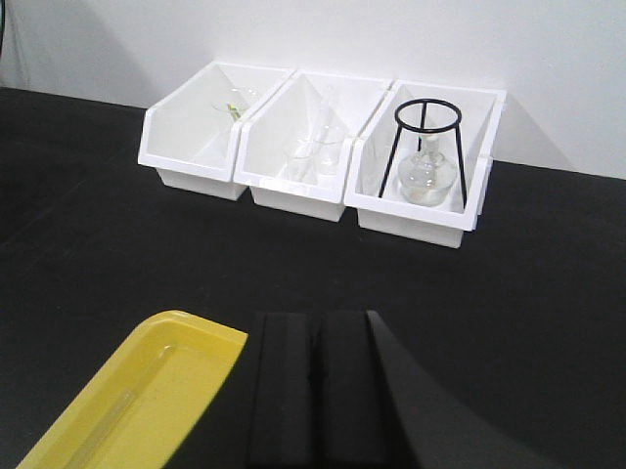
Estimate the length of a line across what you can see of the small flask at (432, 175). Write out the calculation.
Physical size: about 7.1 cm
Edge pixels: (409, 156), (449, 189)
Size in pixels = sqrt((449 - 409)^2 + (189 - 156)^2) = 52 px
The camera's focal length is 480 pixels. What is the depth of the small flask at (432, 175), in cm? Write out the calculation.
Depth = focal length * physical size / size in pixels = 480 * 7.1 / 52 = 65.5 cm
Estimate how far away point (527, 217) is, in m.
0.635
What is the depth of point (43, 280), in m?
0.614
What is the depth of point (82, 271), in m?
0.622
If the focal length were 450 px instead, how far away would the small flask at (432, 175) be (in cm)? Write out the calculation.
Depth = focal length * physical size / size in pixels = 450 * 7.1 / 52 = 61.4 cm
